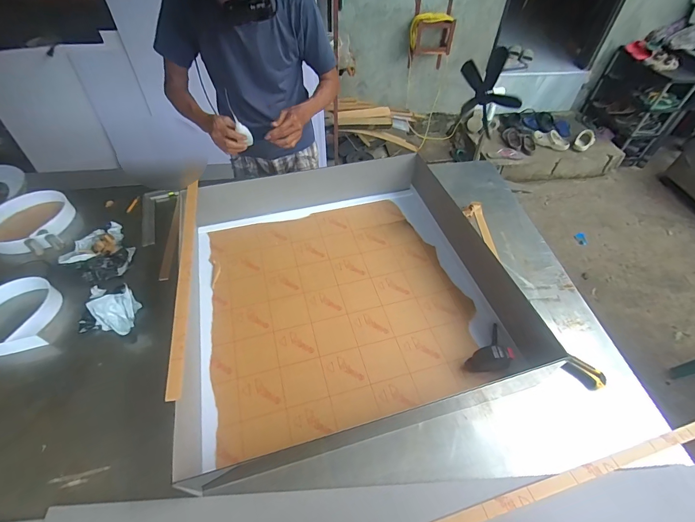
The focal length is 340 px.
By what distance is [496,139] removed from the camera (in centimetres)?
230.5

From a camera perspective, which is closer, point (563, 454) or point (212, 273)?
point (563, 454)

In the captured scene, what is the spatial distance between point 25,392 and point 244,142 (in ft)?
2.54

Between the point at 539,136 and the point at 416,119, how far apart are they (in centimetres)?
81.7

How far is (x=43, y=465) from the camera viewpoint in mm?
682

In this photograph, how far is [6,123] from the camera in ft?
5.51

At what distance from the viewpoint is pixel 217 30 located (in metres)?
0.92

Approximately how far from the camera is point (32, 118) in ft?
5.54

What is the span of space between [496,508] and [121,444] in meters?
0.75

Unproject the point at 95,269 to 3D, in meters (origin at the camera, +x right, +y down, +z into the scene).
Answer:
(-0.688, 0.024, 0.940)

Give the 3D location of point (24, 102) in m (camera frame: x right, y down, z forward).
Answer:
(-1.532, -0.753, 1.633)

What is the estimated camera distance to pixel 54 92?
5.409ft

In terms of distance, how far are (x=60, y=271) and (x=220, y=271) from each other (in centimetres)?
45.4

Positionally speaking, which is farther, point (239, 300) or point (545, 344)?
point (239, 300)

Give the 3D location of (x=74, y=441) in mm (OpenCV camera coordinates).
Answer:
(-563, 372, 709)

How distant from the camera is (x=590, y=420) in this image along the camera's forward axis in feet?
2.57

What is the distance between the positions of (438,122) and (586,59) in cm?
94.5

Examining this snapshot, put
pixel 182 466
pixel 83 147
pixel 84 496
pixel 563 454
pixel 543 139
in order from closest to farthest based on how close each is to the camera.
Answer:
pixel 182 466
pixel 84 496
pixel 563 454
pixel 83 147
pixel 543 139

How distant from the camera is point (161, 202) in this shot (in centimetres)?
115.6

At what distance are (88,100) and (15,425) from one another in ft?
5.32

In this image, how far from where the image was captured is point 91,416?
28.84 inches

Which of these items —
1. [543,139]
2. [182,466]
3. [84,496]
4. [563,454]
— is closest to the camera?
[182,466]

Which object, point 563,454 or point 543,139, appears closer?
point 563,454
